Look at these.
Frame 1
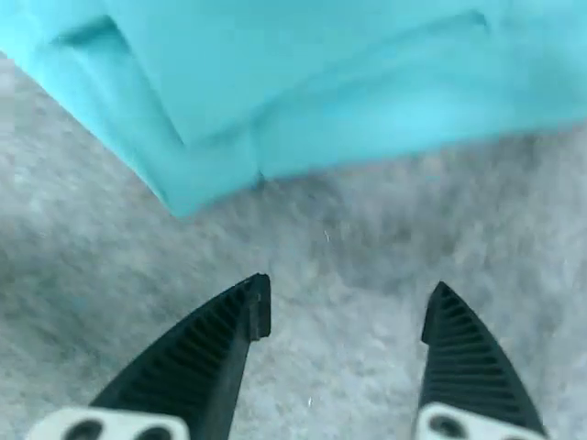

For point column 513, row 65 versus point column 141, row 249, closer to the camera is point column 513, row 65.
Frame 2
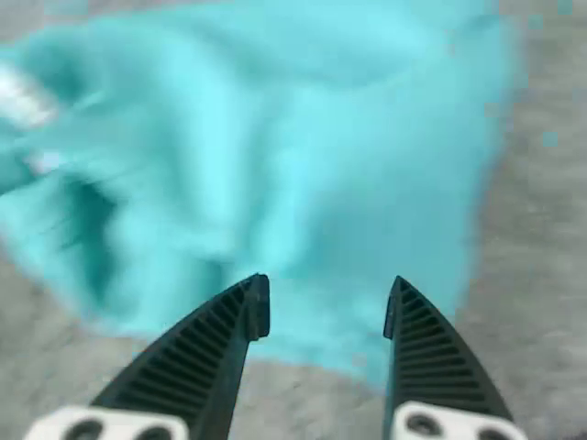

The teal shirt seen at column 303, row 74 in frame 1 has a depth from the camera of 128 mm.
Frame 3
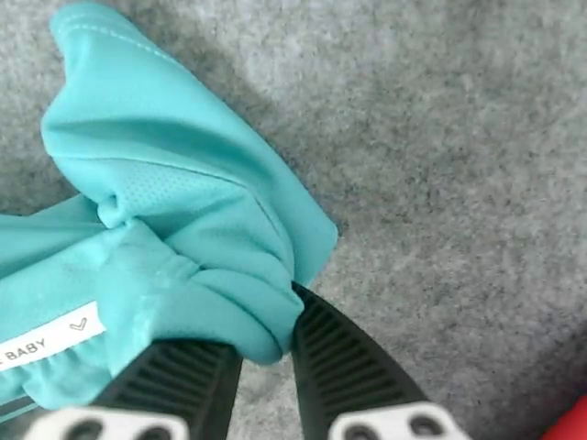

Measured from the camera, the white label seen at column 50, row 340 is 125 mm away.
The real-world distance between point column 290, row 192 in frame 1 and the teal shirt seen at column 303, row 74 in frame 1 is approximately 51 mm.
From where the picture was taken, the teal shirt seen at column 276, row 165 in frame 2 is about 185 mm away.
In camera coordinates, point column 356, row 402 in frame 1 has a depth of 203 mm.
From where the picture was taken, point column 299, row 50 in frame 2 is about 177 mm away.
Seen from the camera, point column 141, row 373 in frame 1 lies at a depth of 86 mm.
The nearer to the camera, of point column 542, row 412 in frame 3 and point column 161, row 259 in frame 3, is point column 161, row 259 in frame 3.
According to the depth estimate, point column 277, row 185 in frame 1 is 164 mm from the camera.
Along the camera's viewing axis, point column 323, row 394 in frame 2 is 208 mm out.
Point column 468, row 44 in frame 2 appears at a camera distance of 180 mm.
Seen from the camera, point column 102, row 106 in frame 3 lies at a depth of 116 mm.
